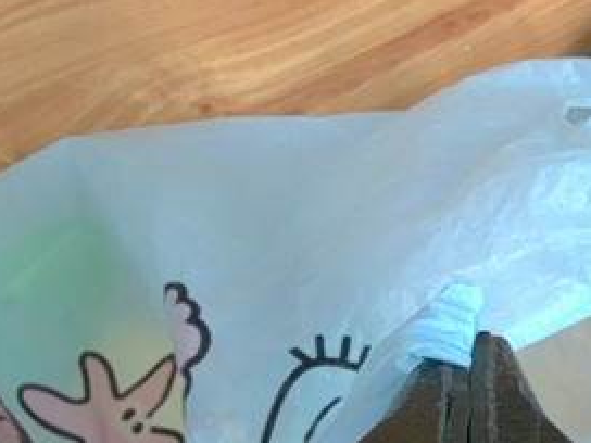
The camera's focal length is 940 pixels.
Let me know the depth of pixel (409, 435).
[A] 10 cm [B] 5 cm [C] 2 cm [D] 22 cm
[A]
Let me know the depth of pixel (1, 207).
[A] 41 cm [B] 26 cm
[A]
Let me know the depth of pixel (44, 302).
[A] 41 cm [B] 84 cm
[A]
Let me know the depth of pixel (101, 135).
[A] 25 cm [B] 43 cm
[B]
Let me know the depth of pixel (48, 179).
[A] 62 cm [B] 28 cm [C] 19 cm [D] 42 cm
[D]
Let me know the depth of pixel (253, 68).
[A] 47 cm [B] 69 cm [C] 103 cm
[A]
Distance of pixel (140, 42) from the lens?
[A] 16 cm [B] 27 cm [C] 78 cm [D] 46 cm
[D]
